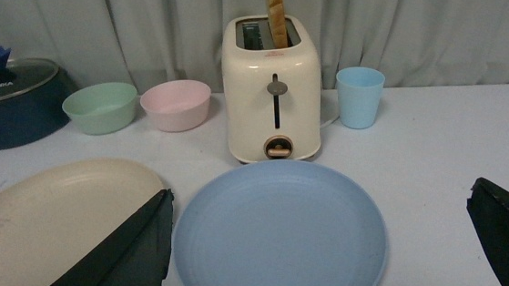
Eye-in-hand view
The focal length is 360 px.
For the fingertips to be even with the beige plate seen at (x=57, y=224), the arm must advance 8.9 inches.
The beige plate seen at (x=57, y=224) is positioned to the gripper's left.
The up/down move of the end effector in its own frame that lines it up with the beige plate seen at (x=57, y=224) is 10.3 inches down.
Straight-line range from the fingertips to the blue plate seen at (x=279, y=240): 12.8 inches.
